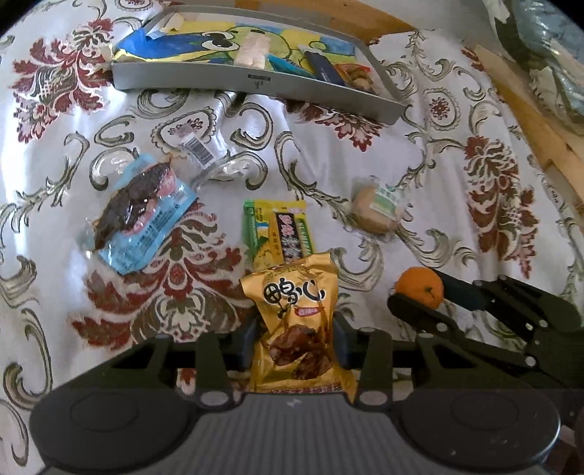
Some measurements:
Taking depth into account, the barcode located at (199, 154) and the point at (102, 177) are 3.4 inches apart.
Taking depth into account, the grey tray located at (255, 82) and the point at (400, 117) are 7.9 inches apart.
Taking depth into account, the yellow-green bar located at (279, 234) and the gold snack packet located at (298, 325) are 3.8 inches apart.
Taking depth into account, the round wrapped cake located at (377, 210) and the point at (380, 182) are 1.2 inches apart.
